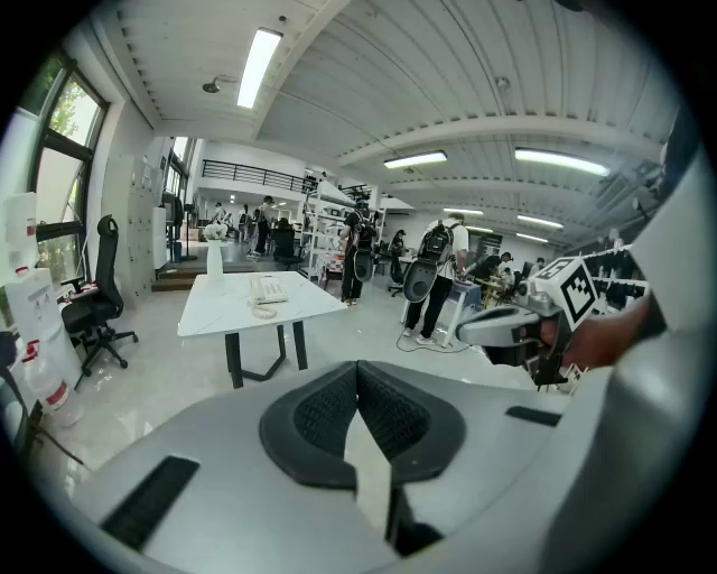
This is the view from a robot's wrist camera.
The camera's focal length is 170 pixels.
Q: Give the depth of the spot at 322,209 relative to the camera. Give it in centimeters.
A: Approx. 350.4 cm.
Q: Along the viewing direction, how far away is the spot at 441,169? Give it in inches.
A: Approx. 124.4 in.
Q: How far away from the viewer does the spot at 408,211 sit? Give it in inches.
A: Approx. 207.0 in.
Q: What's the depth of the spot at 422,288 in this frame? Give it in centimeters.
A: Approx. 175.8 cm.
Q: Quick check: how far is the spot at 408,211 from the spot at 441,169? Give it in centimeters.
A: Approx. 211.4 cm.
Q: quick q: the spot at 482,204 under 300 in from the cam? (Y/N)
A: Y.
